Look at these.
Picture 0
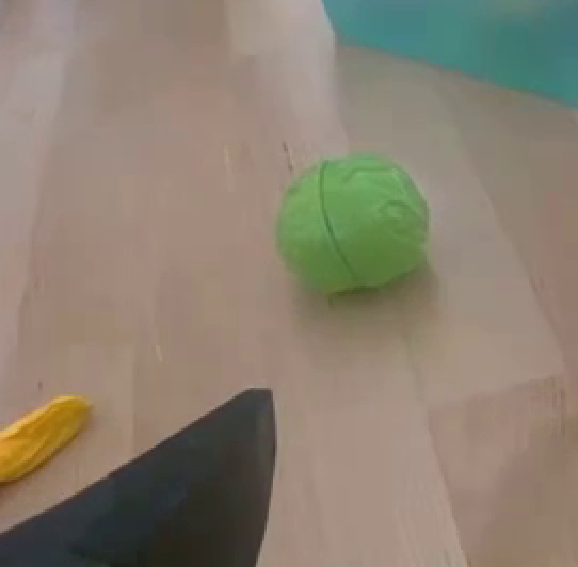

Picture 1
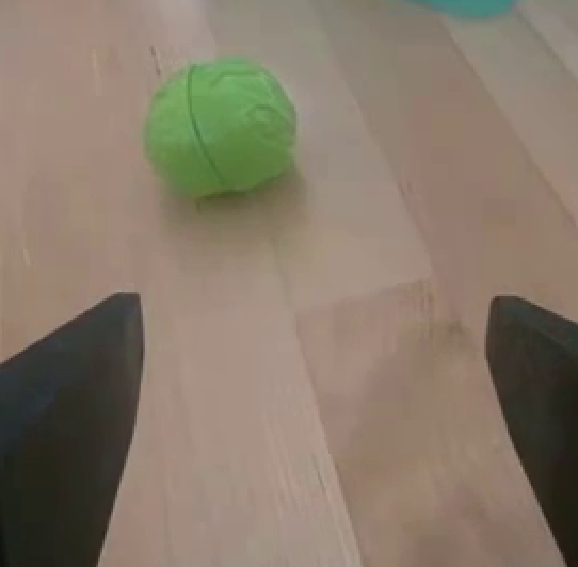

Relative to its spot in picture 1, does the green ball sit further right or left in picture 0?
Right
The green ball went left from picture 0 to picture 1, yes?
Yes
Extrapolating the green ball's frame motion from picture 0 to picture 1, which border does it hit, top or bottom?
Top
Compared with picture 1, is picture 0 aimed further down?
No
